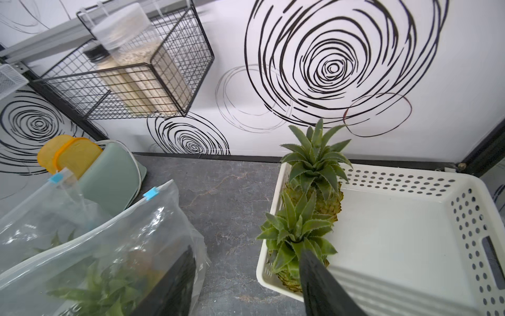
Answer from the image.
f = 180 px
Swinging the camera right or left would put the bag at (95, 275) closer to the centre of view. Which is it? Answer: Left
Which side should I shove the white basket at (409, 265) from, left or right, so it slides out of the frame across the more distant side edge? Answer: Right
